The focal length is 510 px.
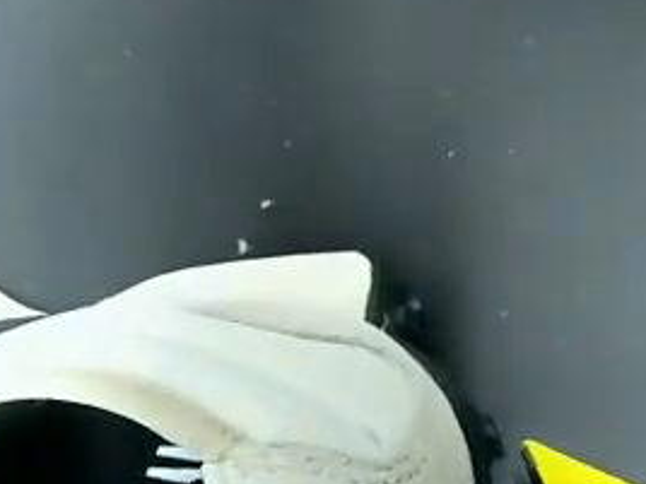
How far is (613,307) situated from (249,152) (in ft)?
0.41

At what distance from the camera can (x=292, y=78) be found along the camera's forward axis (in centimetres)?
15.5

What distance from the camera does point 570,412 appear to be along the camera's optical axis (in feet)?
0.48

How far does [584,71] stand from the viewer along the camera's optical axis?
145mm

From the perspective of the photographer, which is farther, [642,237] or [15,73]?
[15,73]

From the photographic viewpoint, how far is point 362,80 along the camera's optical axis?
153mm

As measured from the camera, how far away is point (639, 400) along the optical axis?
0.14m

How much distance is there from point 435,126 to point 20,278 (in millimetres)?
157

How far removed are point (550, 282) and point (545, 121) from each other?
0.169 feet

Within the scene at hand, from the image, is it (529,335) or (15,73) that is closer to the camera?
(529,335)

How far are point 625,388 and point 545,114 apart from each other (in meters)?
0.10

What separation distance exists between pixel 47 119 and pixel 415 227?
5.46 inches

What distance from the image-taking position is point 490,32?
0.15 m

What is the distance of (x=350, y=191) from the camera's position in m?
0.15

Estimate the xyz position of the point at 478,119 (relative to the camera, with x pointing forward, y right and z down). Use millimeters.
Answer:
(149, 47, -38)

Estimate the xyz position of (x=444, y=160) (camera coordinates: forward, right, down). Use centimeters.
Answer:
(15.0, 3.6, -2.5)

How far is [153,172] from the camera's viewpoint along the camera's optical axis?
0.527ft

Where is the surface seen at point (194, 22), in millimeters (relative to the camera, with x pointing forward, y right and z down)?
(159, -47, -73)

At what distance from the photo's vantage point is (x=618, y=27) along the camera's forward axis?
14.3 cm
